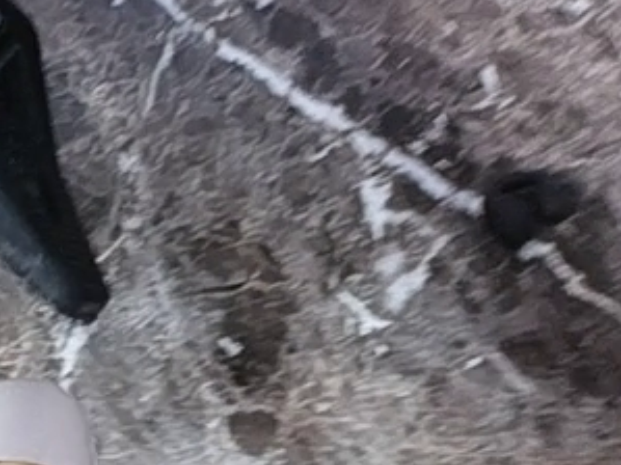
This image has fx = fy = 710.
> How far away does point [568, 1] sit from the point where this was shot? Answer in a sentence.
Its depth is about 223mm.
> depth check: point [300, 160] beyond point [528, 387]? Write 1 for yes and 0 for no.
1
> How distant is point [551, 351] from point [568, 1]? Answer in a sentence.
The distance is about 115mm.
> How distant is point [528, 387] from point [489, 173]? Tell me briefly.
Approximately 66mm.
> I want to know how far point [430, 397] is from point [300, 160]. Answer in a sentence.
It's about 90mm.
